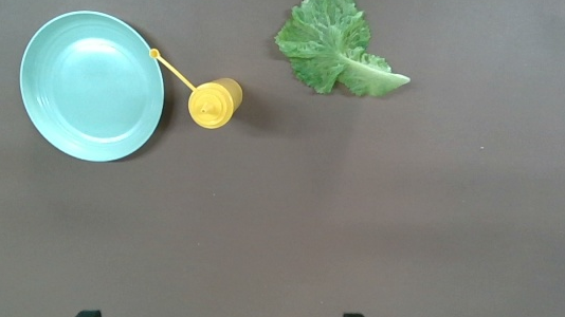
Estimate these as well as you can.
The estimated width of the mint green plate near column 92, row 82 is 18.9 cm.
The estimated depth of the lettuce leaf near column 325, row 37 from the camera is 52.1 cm.
